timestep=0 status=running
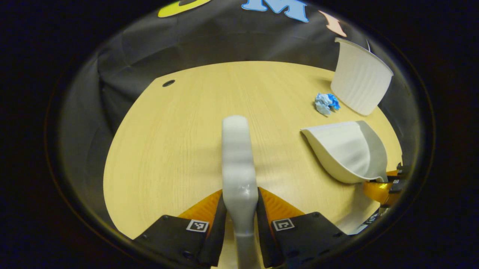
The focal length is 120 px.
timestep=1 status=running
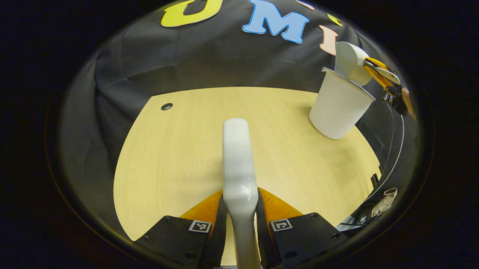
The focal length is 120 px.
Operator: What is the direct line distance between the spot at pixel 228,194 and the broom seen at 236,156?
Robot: 4.7 centimetres.
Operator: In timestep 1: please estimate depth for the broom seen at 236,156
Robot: 12.9 centimetres.
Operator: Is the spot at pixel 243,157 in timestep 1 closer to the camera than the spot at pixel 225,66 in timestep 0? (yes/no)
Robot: Yes.
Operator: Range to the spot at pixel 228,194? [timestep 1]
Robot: 10.7 centimetres.
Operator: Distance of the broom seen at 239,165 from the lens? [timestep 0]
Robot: 12.3 centimetres.
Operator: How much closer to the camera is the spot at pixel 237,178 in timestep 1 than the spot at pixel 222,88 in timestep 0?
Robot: 20.7 centimetres.
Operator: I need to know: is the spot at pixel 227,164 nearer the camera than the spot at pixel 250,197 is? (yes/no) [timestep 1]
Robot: No.
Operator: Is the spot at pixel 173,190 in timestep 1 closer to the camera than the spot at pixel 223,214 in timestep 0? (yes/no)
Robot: No.
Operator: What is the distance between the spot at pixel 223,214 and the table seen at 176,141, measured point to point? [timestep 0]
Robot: 18.8 centimetres.
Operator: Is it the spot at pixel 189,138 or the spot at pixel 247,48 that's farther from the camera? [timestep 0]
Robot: The spot at pixel 247,48.
